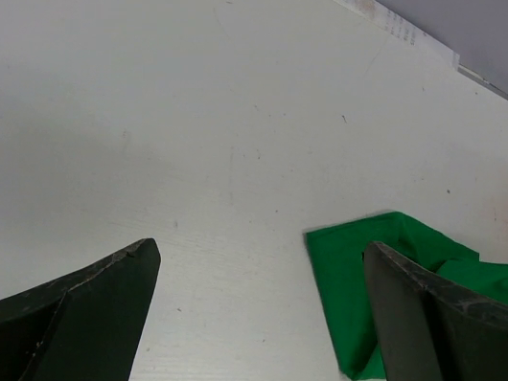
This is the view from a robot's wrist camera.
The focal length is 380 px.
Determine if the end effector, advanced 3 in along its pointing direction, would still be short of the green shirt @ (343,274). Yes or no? Yes.
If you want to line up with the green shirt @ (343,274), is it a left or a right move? Right.
